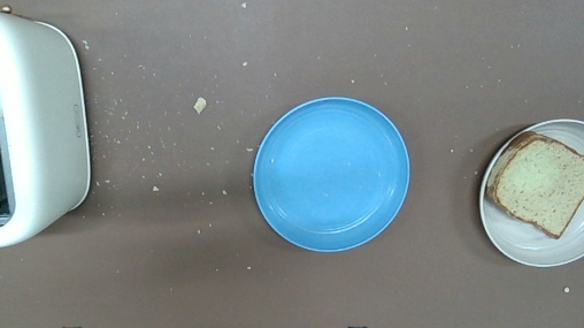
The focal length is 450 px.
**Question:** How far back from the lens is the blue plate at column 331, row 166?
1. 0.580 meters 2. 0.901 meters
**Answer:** 1

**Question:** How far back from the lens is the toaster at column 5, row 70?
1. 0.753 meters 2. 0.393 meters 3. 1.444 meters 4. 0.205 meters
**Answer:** 2

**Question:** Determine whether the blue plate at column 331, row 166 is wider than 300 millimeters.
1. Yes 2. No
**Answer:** 2

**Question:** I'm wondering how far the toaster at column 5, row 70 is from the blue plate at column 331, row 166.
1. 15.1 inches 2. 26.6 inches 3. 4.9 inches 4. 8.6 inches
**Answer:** 1

